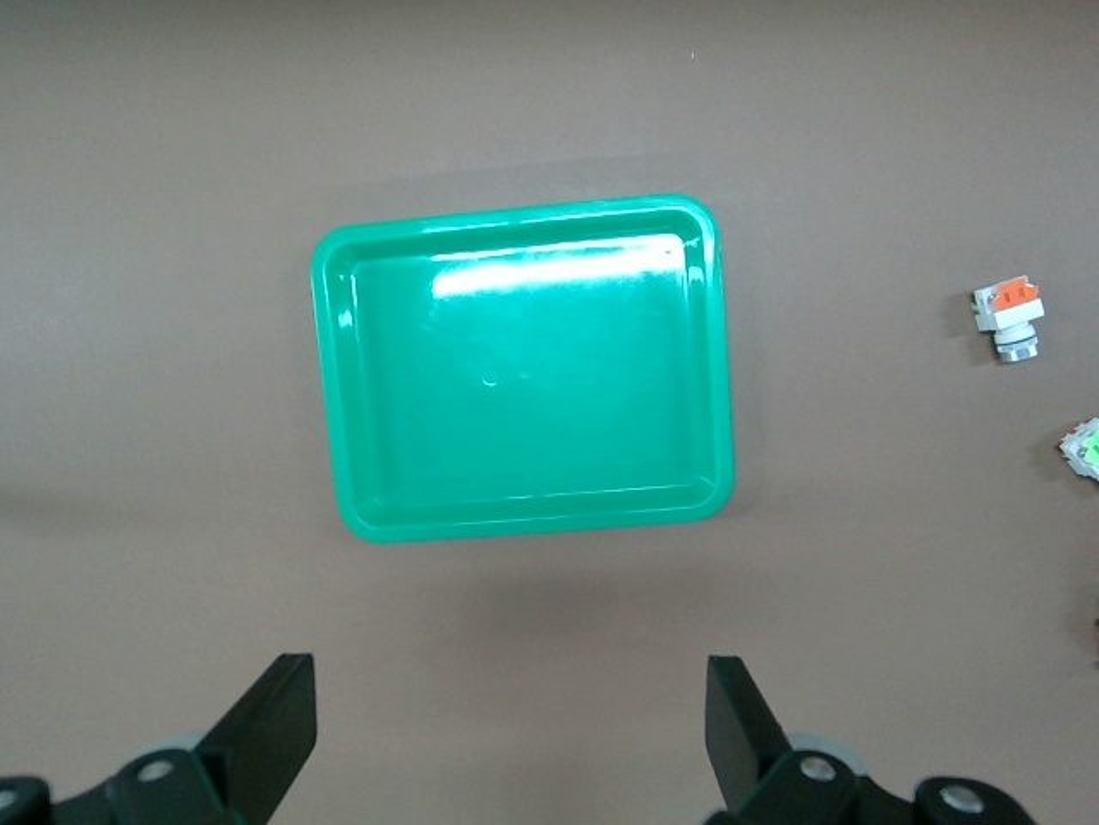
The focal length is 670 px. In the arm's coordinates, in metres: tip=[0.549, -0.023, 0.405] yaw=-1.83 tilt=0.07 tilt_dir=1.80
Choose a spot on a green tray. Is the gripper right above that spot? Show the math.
Green tray: pixel (524, 361)
Spot straight below the gripper: (572, 435)
Offset right in the image: about -0.040 m
Offset up in the image: about 0.063 m
Image right, in the arm's axes = (cos(yaw), sin(yaw)) = (cos(-1.83), sin(-1.83)) = (-0.256, -0.967)
Image up, in the arm's axes = (-sin(yaw), cos(yaw)) = (0.967, -0.256)
Move = offset right * image right + offset up * image up = -0.040 * (-0.256, -0.967) + 0.063 * (0.967, -0.256) = (0.071, 0.023) m
Target = tip + move = (0.549, -0.023) + (0.071, 0.023) = (0.620, 0.000) m
Length of the move = sqrt(0.071^2 + 0.023^2) = 0.075 m
Lined up (within 0.02 m)? 0.075 >= 0.02, so no
